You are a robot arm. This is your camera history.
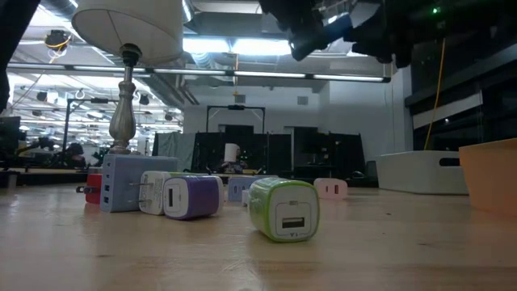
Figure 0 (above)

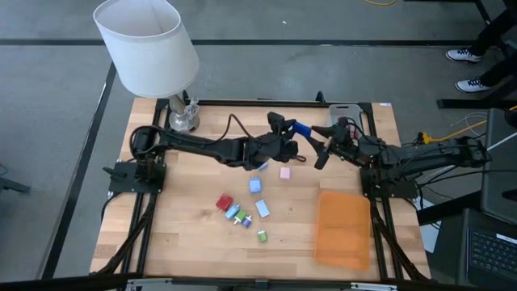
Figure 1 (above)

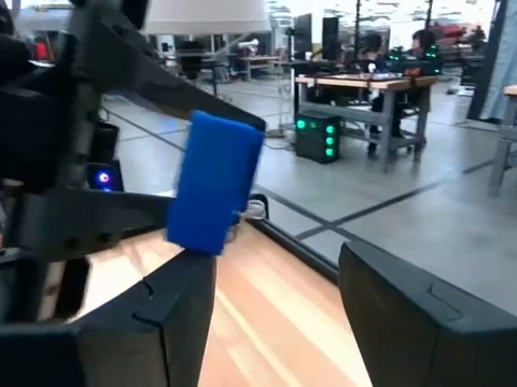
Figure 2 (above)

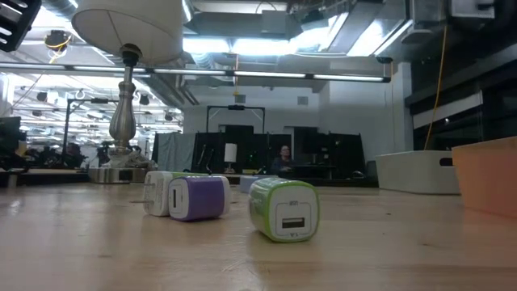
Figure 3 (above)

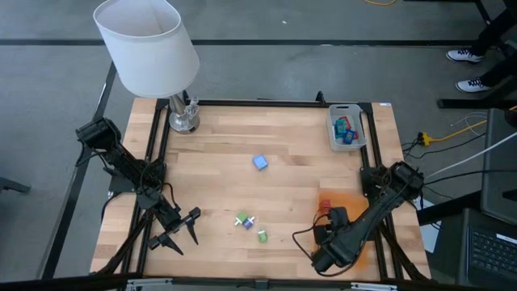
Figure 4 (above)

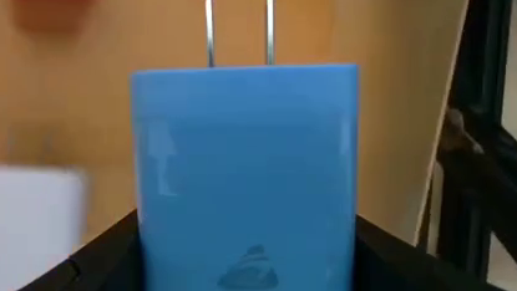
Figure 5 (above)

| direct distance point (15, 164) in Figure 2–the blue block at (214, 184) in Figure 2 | 0.097 metres |
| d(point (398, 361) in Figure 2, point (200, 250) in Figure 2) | 0.053 metres |
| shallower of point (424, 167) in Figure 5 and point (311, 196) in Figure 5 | point (311, 196) in Figure 5 |
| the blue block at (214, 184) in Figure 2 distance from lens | 0.096 metres |
